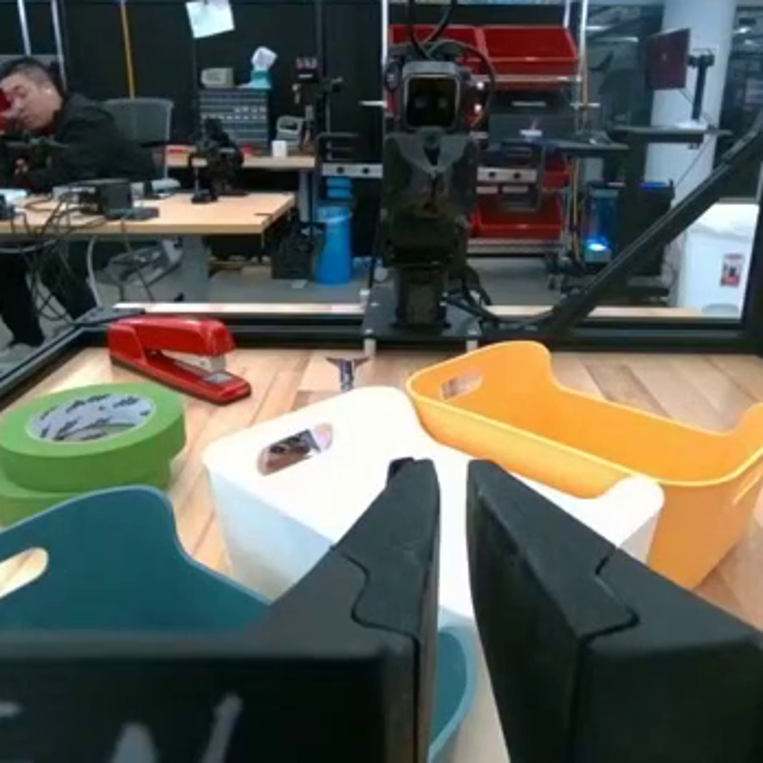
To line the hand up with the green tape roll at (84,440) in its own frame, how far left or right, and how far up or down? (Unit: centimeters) left: 20.5cm; down: 13.8cm
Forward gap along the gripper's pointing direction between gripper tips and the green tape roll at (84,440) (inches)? 12.2in
